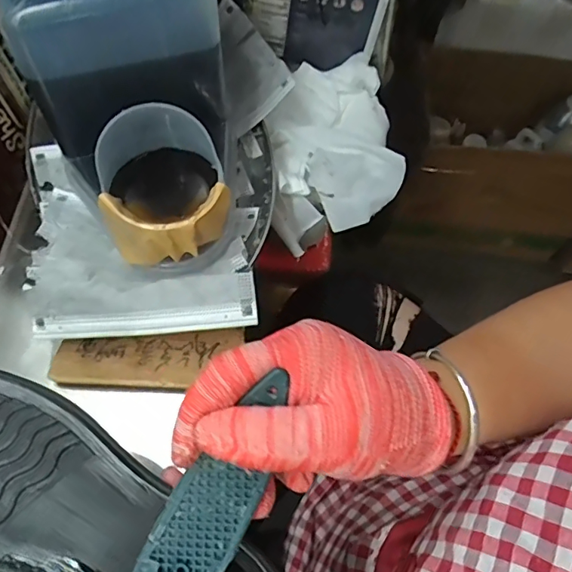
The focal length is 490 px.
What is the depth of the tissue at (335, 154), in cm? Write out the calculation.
Opposite edges: (302, 63), (302, 253)
Physical size ≈ 19.3 cm
Apparent size = 253 − 63 = 190 px
Distance = focal length × physical size / apparent size = 490 × 19.3 / 190 = 49.8 cm
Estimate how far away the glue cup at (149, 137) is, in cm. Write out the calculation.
Opposite edges: (154, 102), (154, 265)
Physical size ≈ 12.0 cm
Apparent size = 265 − 102 = 163 px
Distance = focal length × physical size / apparent size = 490 × 12.0 / 163 = 36.1 cm
